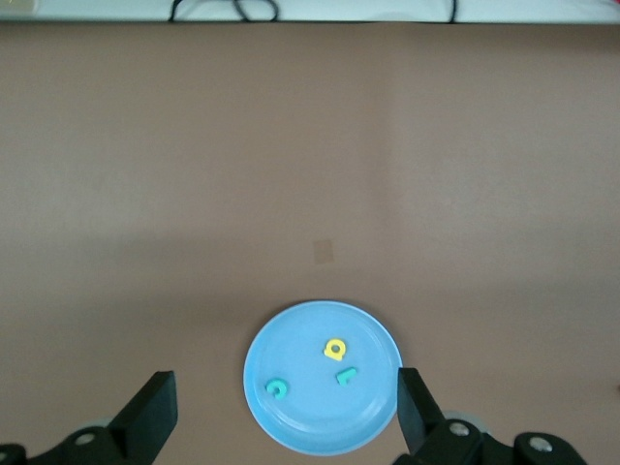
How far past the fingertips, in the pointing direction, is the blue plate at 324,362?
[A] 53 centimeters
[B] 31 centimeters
[B]
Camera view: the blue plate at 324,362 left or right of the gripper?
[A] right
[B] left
[A]
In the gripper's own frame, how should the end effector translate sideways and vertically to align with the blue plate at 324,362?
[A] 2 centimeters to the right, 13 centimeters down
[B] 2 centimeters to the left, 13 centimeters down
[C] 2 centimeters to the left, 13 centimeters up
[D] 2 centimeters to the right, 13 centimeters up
[A]
